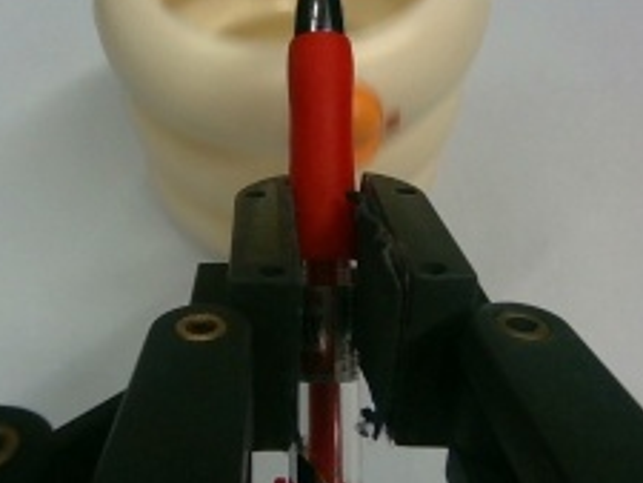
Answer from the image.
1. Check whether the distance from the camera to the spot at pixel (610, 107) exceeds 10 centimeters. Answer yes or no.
yes
